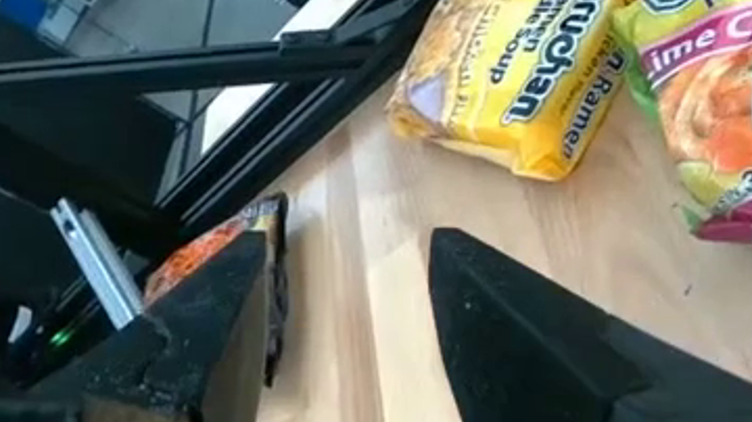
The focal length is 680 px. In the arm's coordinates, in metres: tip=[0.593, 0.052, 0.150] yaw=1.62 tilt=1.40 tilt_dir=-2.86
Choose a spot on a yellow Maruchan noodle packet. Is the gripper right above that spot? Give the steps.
Yellow Maruchan noodle packet: pixel (512, 72)
Spot straight below the gripper: below the picture
Offset right in the picture ≈ 0.002 m
Offset up in the picture ≈ 0.164 m
Picture right, in the arm's axes = (cos(yaw), sin(yaw)) = (cos(1.62), sin(1.62)) = (-0.049, 0.999)
Picture up, in the arm's axes = (-sin(yaw), cos(yaw)) = (-0.999, -0.049)
Move = offset right × picture right + offset up × picture up = 0.002 × (-0.049, 0.999) + 0.164 × (-0.999, -0.049) = (-0.164, -0.006) m
Target = tip + move = (0.593, 0.052) + (-0.164, -0.006) = (0.429, 0.046) m
Length of the move = √((-0.164)² + (-0.006)²) = 0.164 m
Lined up (within 0.02 m)? 0.164 ≥ 0.02, so no
